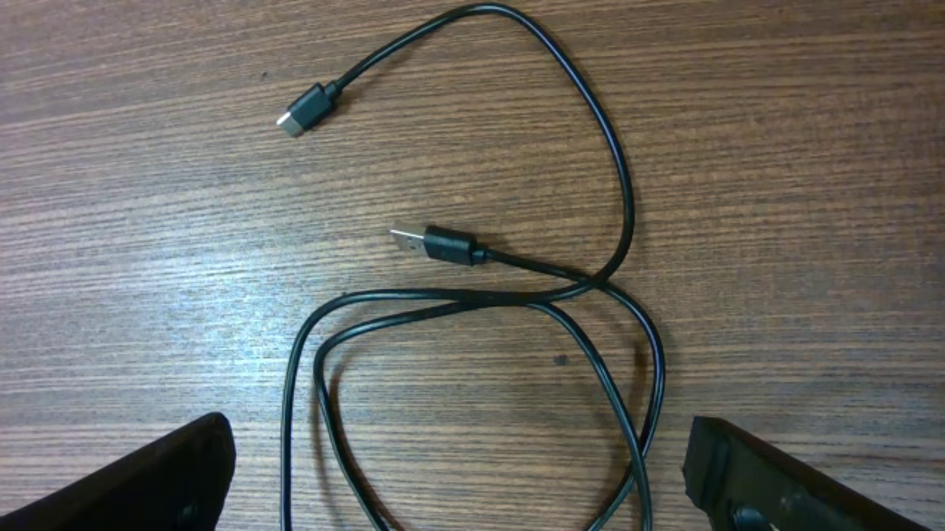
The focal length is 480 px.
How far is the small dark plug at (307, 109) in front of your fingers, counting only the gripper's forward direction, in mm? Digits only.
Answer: 115
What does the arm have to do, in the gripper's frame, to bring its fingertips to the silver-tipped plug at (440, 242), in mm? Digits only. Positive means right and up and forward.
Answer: (-10, +11, +77)
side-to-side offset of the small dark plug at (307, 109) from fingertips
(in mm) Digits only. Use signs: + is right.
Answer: -61
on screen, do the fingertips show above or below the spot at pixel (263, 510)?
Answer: above
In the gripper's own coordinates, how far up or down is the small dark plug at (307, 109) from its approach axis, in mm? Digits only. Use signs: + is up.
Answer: +49
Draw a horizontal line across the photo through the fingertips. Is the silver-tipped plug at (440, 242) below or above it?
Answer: above
